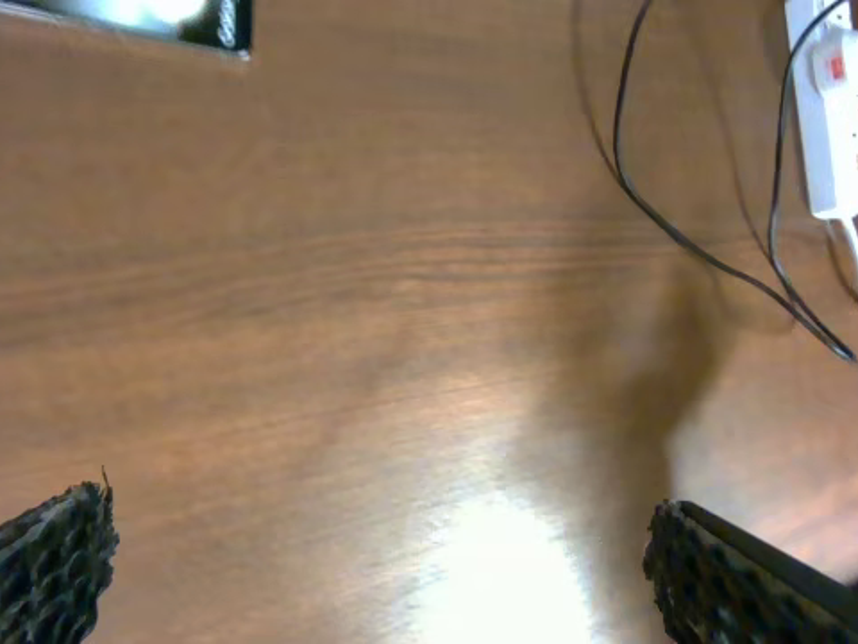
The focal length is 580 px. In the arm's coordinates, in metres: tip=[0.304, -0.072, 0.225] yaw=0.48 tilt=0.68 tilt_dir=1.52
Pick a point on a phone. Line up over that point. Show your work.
Phone: pixel (190, 27)
Spot straight below the gripper: (222, 429)
Gap right in the image ≈ -0.028 m
Gap up in the image ≈ 0.225 m
Image right, in the arm's axes = (cos(yaw), sin(yaw)) = (cos(0.48), sin(0.48)) = (0.887, 0.462)
Image up, in the arm's axes = (-sin(yaw), cos(yaw)) = (-0.462, 0.887)
Move = gap right × image right + gap up × image up = -0.028 × (0.887, 0.462) + 0.225 × (-0.462, 0.887) = (-0.129, 0.187) m
New position = tip + move = (0.304, -0.072) + (-0.129, 0.187) = (0.175, 0.115) m
Length of the move = √((-0.129)² + 0.187²) = 0.227 m
Lined up before moving (within 0.02 m)? 0.227 ≥ 0.02, so no
